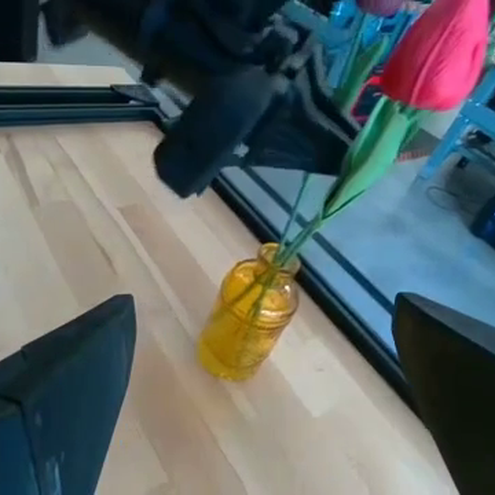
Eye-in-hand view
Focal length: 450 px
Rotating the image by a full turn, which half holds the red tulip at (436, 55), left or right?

Right

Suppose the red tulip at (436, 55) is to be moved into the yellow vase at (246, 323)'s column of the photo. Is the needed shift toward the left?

Yes

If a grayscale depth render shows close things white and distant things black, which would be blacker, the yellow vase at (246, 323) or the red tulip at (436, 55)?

The yellow vase

